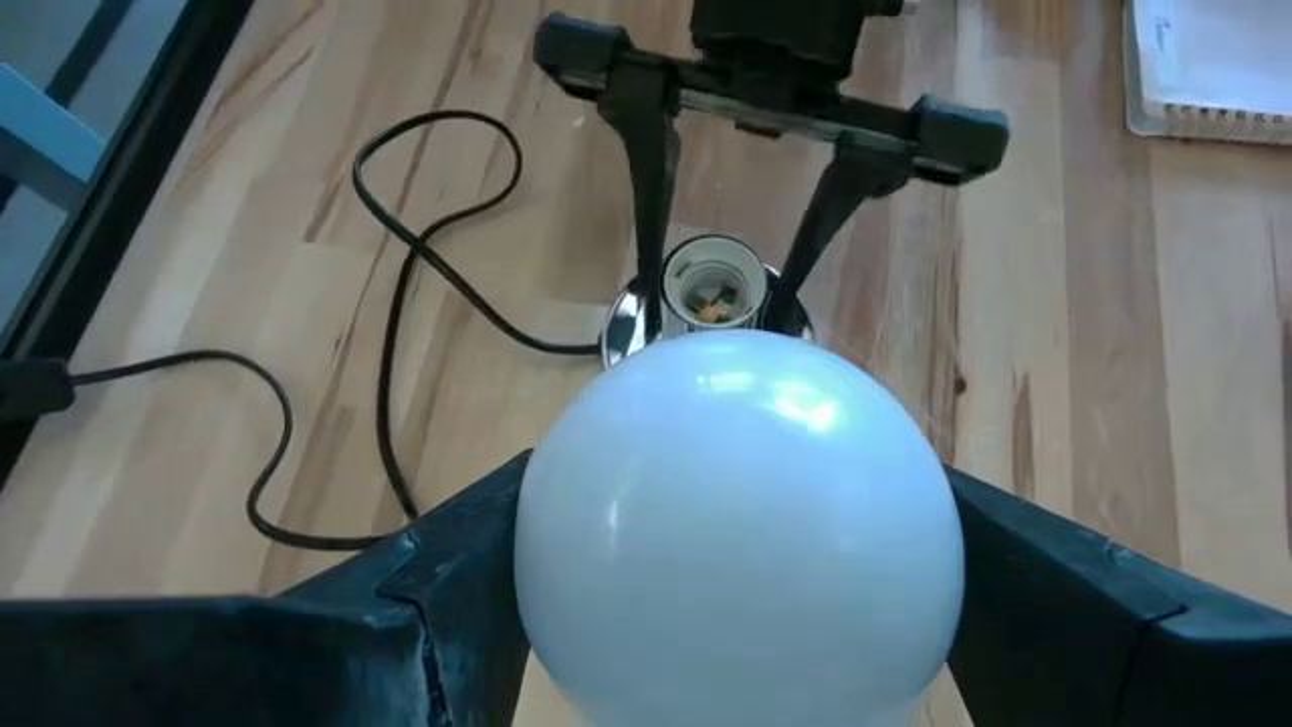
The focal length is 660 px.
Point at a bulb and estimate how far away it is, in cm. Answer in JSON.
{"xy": [741, 548], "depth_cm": 7.1}
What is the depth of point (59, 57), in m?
0.372
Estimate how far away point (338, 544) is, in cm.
29.0
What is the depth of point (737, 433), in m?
0.075
